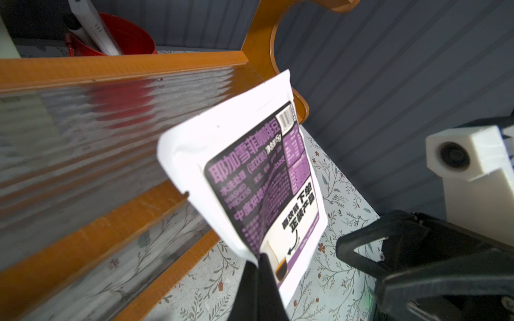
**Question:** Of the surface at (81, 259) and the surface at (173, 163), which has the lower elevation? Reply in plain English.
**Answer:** The one that's lower is the surface at (81, 259).

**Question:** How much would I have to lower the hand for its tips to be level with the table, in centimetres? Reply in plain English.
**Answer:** The fingertips are 19.5 centimetres off the table.

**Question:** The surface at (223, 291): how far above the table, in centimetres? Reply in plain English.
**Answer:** Relative to the table, the height of the surface at (223, 291) is 0.0 centimetres.

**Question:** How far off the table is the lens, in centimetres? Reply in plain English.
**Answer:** The lens's height over the table is 29.0 centimetres.

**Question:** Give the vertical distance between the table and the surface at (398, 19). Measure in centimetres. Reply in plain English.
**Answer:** Measured up from the table, the surface at (398, 19) is at 30.5 centimetres.

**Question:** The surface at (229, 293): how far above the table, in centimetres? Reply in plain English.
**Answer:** Relative to the table, the height of the surface at (229, 293) is 0.0 centimetres.

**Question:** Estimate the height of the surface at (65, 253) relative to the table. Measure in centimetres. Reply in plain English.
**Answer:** Measured up from the table, the surface at (65, 253) is at 15.9 centimetres.

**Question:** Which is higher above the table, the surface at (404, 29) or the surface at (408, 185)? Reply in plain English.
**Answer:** Of the surface at (404, 29) and the surface at (408, 185), the surface at (404, 29) is higher.

